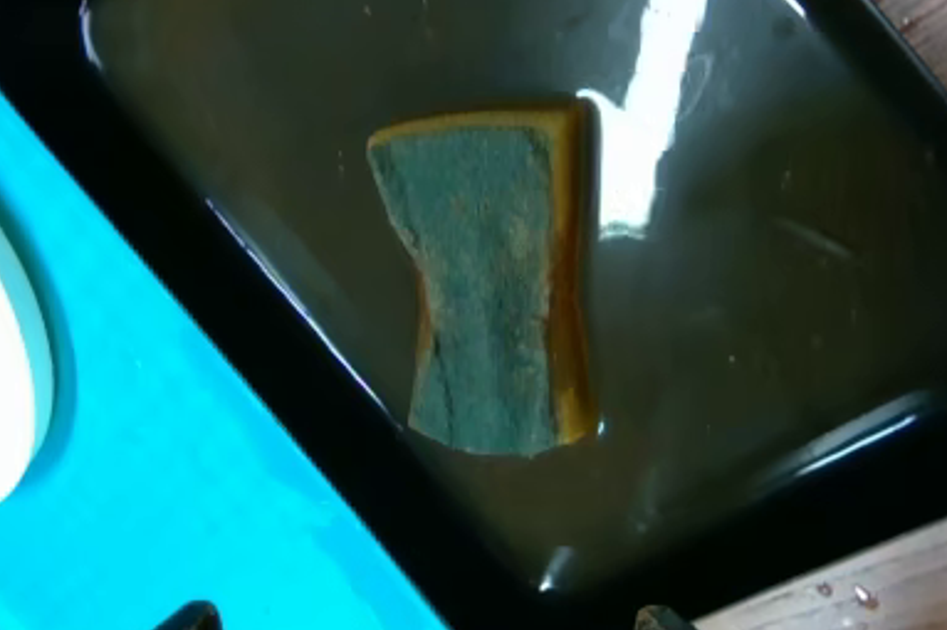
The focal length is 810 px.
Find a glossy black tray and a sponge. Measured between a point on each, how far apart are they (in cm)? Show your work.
Glossy black tray: at (906, 371), depth ≈ 20.2 cm
Sponge: at (475, 171), depth ≈ 20.7 cm
Difference in the image plane ≈ 12.1 cm
Depth difference = 20.7 - 20.2 = 0.5 cm
Total distance = √(difference in the image plane² + depth difference²) = √(12.1² + 0.5²) = 12.1 cm
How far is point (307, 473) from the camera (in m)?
0.31
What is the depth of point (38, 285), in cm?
33.1
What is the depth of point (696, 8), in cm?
19.2
